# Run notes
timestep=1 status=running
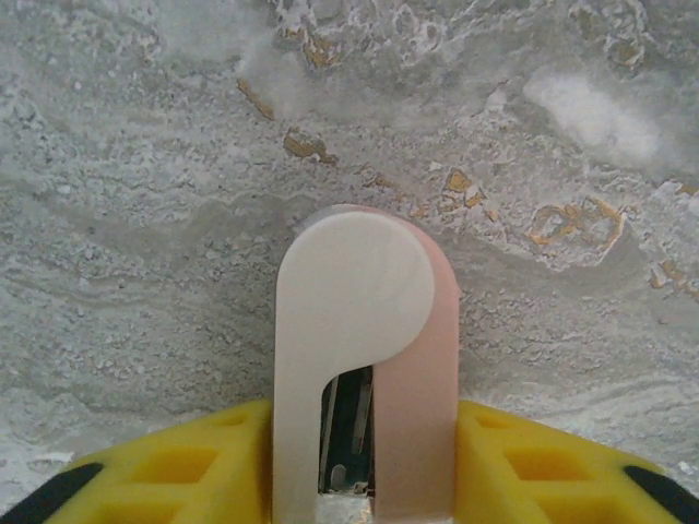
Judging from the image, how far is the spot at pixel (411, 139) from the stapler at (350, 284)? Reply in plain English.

They're about 4.0 cm apart.

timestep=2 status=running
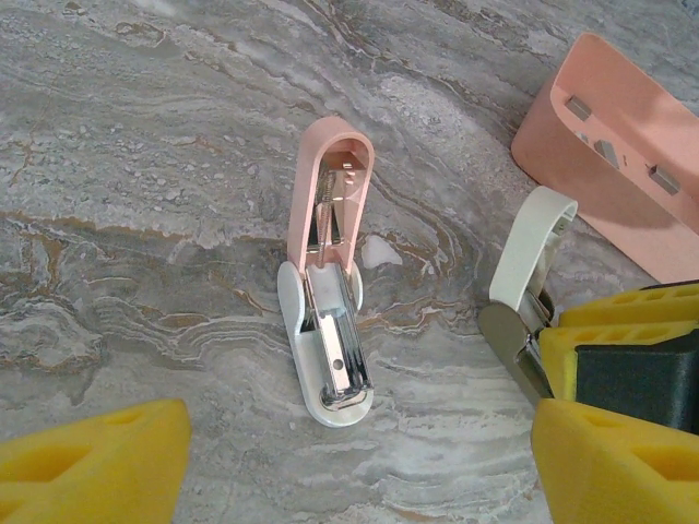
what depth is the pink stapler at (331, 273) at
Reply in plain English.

Somewhere near 17.0 cm.

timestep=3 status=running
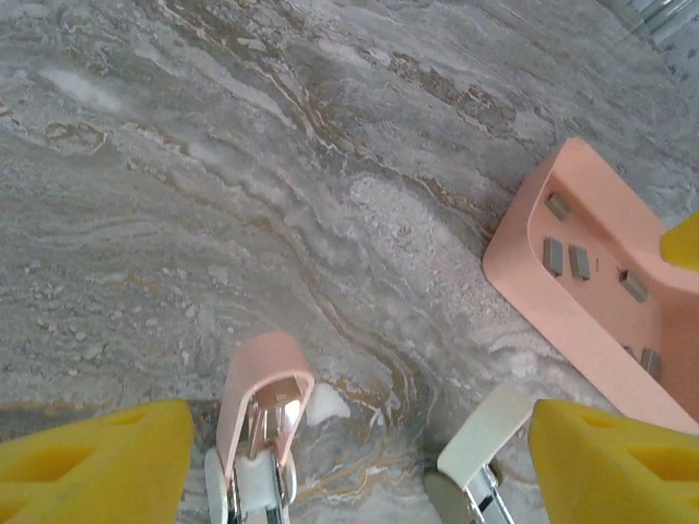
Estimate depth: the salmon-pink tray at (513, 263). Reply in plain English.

It's 24.3 cm away.

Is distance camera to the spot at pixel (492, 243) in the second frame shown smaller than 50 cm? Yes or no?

Yes

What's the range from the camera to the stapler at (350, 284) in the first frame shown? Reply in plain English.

Its depth is about 7.0 cm.

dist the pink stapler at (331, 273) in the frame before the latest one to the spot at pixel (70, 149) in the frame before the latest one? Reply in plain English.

I'd say 11.8 cm.

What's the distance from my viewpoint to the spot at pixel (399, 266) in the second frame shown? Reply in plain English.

Somewhere near 21.1 cm.

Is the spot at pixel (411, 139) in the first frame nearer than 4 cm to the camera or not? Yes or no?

No

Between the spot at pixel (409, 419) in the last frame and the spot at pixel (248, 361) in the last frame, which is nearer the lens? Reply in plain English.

The nearer one is the spot at pixel (248, 361) in the last frame.

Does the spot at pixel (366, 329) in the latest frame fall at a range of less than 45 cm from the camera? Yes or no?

Yes

